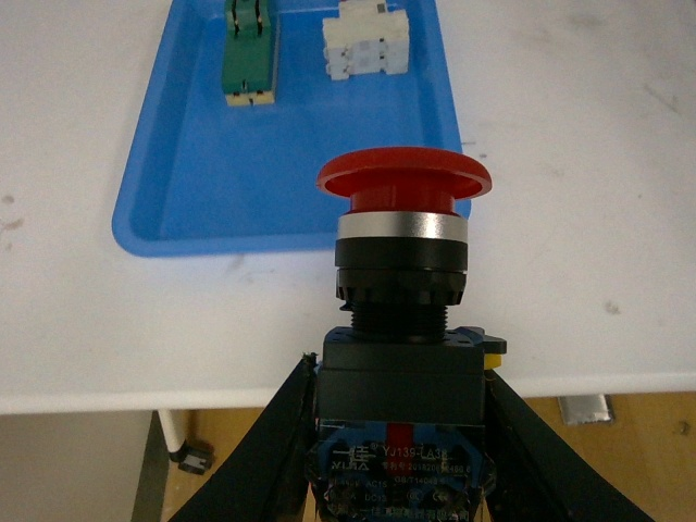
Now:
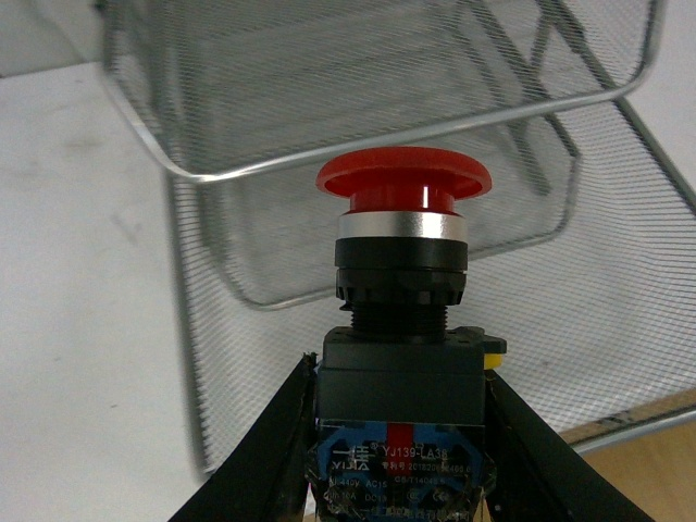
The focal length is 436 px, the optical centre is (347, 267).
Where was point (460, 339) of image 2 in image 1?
on the gripper
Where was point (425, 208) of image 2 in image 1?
moved
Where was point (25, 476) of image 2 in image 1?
[262, 283]
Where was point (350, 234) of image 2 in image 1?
moved
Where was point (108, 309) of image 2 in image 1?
hidden
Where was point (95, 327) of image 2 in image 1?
hidden
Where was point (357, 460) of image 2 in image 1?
moved
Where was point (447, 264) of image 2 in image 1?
on the gripper
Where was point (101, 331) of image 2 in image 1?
hidden
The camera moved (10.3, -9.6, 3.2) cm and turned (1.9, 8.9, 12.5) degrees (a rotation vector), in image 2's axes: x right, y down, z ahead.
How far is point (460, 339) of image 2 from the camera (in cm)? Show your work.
Match in image 1: it moves with the camera, so can't triangulate
Estimated depth ≈ 8.5 cm
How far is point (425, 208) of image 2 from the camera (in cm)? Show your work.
Match in image 1: it moved, so can't triangulate
Estimated depth ≈ 8.3 cm
